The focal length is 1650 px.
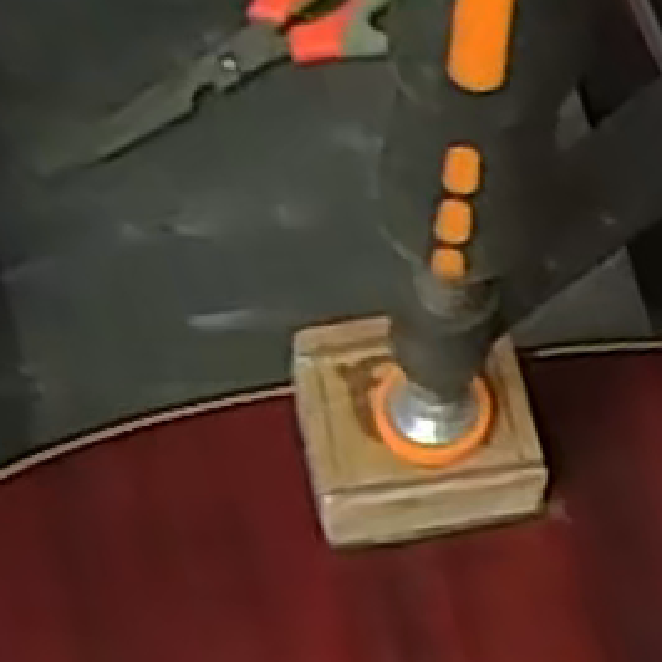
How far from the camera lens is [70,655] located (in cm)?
38.6

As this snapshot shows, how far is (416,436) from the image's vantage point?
1.304ft

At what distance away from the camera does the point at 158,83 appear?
0.62 meters

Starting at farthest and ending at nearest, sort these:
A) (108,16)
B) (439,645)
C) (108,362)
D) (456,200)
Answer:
1. (108,16)
2. (108,362)
3. (439,645)
4. (456,200)

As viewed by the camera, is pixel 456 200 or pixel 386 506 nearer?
pixel 456 200

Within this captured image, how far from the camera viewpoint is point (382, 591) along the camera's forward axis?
39.8cm

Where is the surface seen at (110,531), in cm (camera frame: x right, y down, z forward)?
(-5.3, 4.8, 40.5)

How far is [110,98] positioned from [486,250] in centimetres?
33.1

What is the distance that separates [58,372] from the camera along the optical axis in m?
0.57

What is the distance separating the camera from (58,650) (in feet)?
1.27

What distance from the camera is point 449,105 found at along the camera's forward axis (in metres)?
0.28

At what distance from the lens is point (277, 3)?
64.7cm

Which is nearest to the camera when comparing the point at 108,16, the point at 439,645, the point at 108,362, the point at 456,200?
the point at 456,200

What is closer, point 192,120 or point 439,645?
point 439,645

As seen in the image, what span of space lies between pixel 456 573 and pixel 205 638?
62mm

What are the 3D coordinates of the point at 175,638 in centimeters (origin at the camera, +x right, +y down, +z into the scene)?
(-3.6, 7.1, 38.9)

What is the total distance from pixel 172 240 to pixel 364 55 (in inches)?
4.29

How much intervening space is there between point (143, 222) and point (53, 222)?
0.03 m

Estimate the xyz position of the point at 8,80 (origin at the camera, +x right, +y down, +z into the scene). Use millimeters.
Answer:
(-118, -92, 624)

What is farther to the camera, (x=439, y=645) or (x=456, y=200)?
(x=439, y=645)

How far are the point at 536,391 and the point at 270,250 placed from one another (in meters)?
0.18

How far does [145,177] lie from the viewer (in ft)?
1.99

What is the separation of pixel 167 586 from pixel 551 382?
0.11 metres
